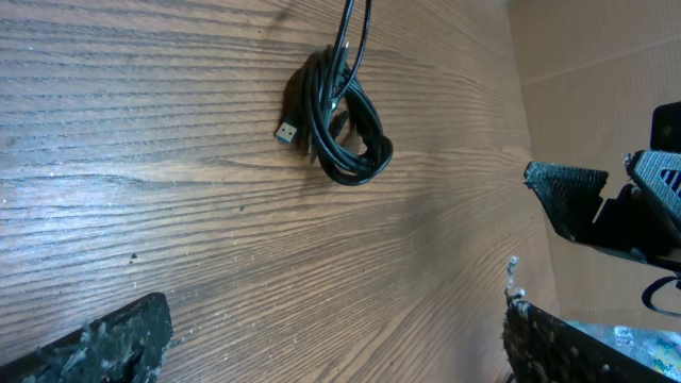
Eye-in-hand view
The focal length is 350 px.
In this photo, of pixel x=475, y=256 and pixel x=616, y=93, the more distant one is pixel x=616, y=93.
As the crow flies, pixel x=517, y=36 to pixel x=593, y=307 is 68.4 centimeters.
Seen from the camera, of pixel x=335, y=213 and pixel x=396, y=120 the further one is pixel x=396, y=120.
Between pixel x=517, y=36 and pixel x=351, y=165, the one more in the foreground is pixel x=351, y=165.
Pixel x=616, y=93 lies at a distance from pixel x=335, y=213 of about 80.1 centimeters.
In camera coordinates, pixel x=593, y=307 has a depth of 81.2 centimeters.
